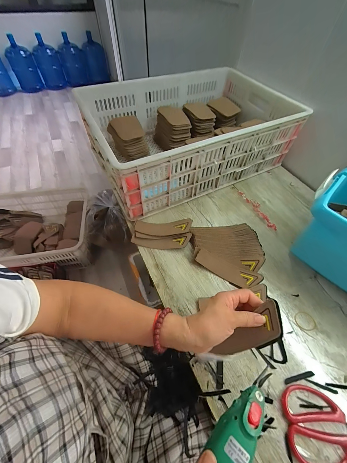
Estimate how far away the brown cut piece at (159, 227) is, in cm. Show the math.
Endpoints: (134, 229), (191, 226)
Real span ≈ 15.1 cm
Apparent span = √((191 - 134)² + (229 - 226)²) = 57 px
Focal length ≈ 190 px
Depth = focal length · real span / apparent span = 190 · 15.1 / 57 = 50.3 cm
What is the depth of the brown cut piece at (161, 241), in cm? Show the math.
Endpoints: (130, 241), (190, 238)
Real span ≈ 15.3 cm
Apparent span = √((190 - 130)² + (241 - 238)²) = 60 px
Depth = focal length · real span / apparent span = 190 · 15.3 / 60 = 48.5 cm
